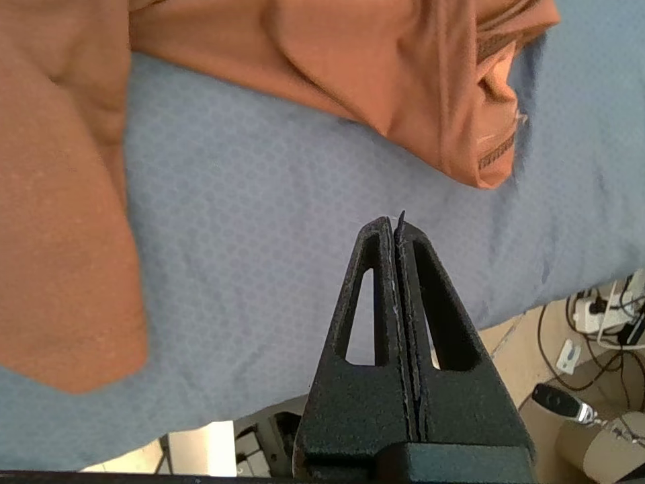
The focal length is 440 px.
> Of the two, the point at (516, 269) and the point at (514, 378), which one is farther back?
The point at (514, 378).
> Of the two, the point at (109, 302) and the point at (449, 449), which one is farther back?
The point at (109, 302).
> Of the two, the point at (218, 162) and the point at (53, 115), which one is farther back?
The point at (218, 162).
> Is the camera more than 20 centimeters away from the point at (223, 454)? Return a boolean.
True
